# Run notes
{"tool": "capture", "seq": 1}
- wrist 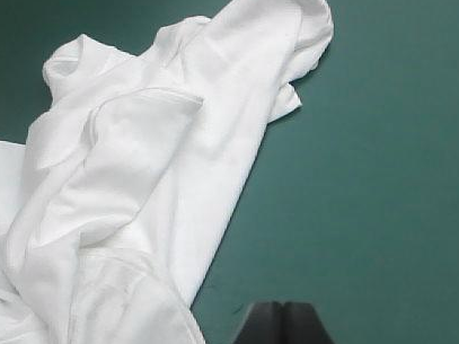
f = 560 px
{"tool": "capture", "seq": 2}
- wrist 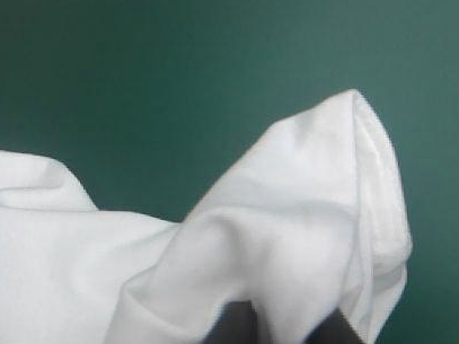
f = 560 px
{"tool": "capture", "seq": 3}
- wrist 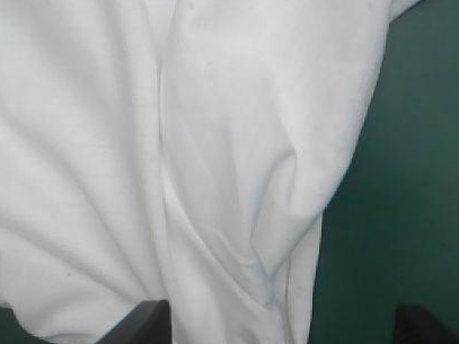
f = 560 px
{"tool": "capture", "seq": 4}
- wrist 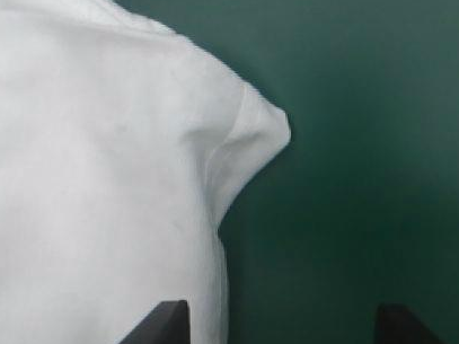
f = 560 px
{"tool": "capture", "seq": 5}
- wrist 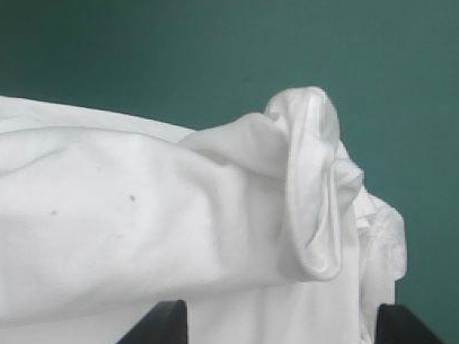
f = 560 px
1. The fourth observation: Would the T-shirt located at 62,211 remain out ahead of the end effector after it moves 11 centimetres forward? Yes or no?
No.
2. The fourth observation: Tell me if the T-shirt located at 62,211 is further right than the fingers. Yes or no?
No.
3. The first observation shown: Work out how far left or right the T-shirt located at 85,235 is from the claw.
Left: 12.6 centimetres.
